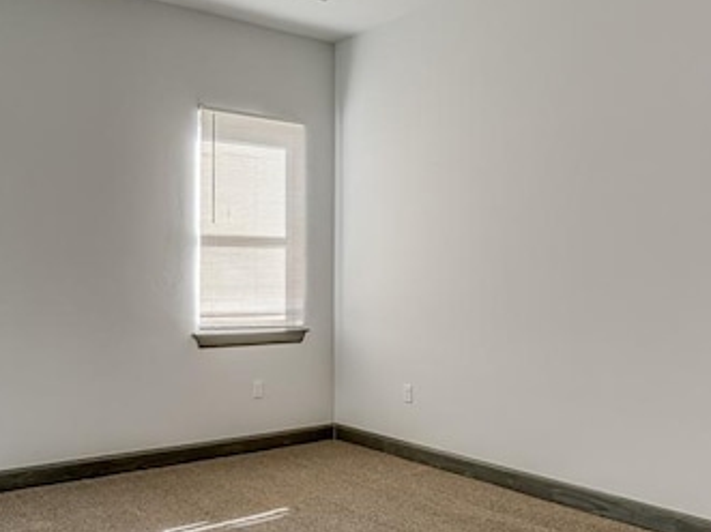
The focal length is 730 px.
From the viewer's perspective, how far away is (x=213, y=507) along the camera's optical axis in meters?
3.49

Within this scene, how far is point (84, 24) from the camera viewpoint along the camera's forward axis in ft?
12.8

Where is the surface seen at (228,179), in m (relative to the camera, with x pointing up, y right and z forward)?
(0.55, -0.82, 4.56)

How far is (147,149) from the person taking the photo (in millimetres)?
4161

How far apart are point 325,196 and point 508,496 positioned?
2306mm

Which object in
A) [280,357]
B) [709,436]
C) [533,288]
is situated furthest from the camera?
[280,357]

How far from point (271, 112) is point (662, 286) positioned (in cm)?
256

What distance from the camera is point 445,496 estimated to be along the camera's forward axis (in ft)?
12.7

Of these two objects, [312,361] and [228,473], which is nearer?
[228,473]

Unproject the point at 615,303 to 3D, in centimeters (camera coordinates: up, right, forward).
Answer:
(-18, 122, 370)

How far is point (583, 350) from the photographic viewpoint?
3.81 meters

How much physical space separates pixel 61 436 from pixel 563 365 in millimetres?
2690

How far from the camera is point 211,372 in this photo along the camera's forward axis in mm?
4465

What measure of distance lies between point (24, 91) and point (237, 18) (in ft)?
4.94

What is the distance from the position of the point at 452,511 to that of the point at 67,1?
3.37 meters

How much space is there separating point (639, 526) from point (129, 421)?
2662 millimetres

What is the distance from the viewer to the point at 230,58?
4.60 meters

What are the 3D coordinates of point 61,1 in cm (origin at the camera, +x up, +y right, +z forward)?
(146, -162, 383)

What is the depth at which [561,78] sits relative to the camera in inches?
154

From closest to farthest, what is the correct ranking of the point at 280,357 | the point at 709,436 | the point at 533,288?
the point at 709,436, the point at 533,288, the point at 280,357

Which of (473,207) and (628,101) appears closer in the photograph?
(628,101)

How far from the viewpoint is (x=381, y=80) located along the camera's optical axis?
192 inches

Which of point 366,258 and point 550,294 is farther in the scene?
point 366,258
